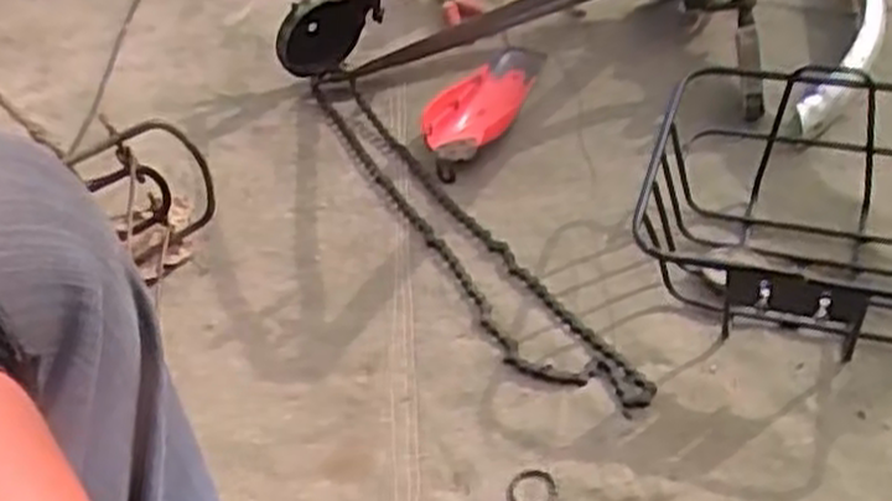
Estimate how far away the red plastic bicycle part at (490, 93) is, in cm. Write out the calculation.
Edge pixels: (422, 136), (545, 57)
True size ≈ 15.4 cm
Size in pixels = √((545 − 422)² + (136 − 57)²) = 146 px
Focal length ≈ 950 px
Depth = focal length × true size ÷ size in pixels = 950 × 15.4 ÷ 146 = 100.2 cm
